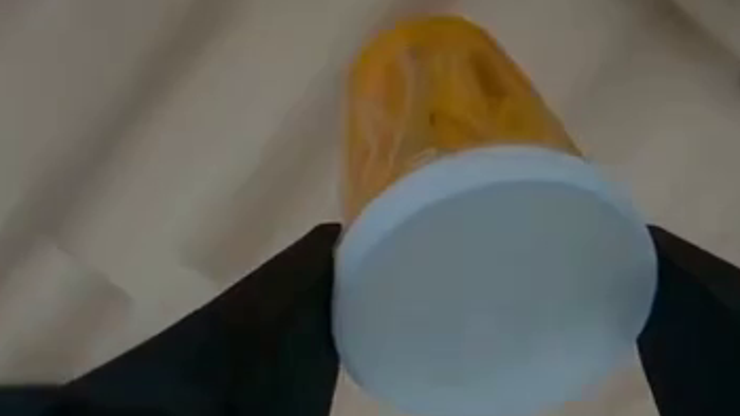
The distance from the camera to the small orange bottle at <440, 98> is 12 centimetres.
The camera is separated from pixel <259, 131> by 30 centimetres.
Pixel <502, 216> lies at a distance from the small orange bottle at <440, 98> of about 4 centimetres.
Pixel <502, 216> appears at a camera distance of 9 centimetres.
